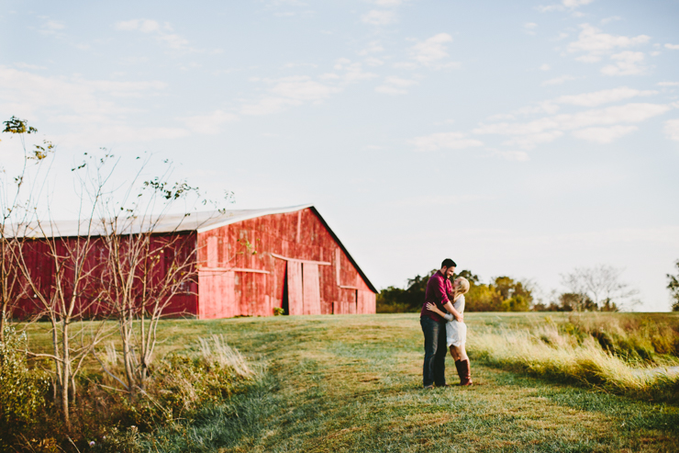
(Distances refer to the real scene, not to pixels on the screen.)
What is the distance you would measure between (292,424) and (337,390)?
1.19 metres

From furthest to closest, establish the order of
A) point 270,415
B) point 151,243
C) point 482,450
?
point 151,243
point 270,415
point 482,450

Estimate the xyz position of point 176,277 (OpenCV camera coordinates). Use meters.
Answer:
(-5.21, 1.64, 17.52)

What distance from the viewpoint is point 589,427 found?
17.9 ft

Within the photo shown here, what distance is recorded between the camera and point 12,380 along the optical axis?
805 centimetres

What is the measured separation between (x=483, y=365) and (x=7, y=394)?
26.4 feet

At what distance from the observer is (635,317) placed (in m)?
18.4

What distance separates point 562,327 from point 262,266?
1128cm

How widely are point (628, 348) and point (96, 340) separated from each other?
10.9m

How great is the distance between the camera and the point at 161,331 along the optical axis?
15.3m

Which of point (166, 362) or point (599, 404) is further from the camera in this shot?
point (166, 362)

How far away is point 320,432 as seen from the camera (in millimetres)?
6945

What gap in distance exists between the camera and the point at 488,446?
5.23 metres

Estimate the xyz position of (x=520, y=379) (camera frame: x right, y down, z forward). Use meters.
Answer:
(2.88, 2.44, 8.72)

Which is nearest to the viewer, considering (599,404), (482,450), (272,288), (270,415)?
(482,450)

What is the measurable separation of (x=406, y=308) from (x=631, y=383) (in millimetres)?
31122

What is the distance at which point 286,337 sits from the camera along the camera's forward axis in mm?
14344

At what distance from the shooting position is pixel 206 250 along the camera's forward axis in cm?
1864

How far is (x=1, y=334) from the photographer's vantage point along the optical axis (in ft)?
27.8

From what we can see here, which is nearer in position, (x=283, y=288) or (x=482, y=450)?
(x=482, y=450)

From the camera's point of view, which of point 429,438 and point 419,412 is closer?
point 429,438

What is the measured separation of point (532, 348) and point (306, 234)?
15897mm

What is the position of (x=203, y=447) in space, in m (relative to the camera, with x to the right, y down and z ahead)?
(-1.99, 3.23, 8.00)
